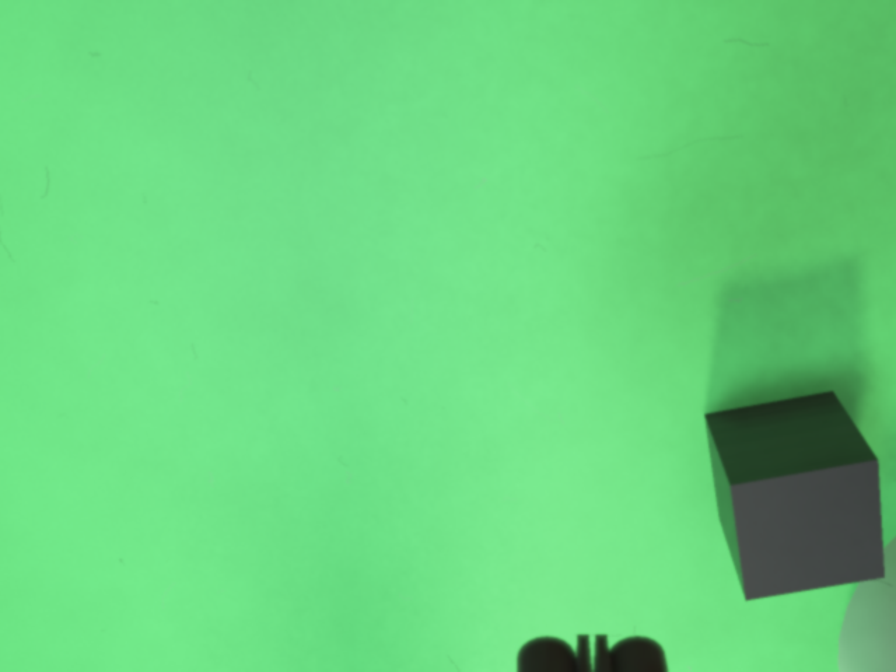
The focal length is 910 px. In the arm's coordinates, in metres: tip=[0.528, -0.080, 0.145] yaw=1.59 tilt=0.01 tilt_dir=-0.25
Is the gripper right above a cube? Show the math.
Cube: pixel (795, 496)
Going straight down, the gripper lands at: (566, 374)
Gap right in the image ≈ 0.047 m
Gap up in the image ≈ -0.012 m
Image right, in the arm's axes = (cos(yaw), sin(yaw)) = (cos(1.59), sin(1.59)) = (-0.019, 1.000)
Image up, in the arm's axes = (-sin(yaw), cos(yaw)) = (-1.000, -0.019)
Move = gap right × image right + gap up × image up = 0.047 × (-0.019, 1.000) + (-0.012) × (-1.000, -0.019) = (0.011, 0.047) m
New position = tip + move = (0.528, -0.080) + (0.011, 0.047) = (0.539, -0.033) m
Length of the move = √(0.011² + 0.047²) = 0.048 m
Lined up (within 0.02 m)? 0.048 ≥ 0.02, so no
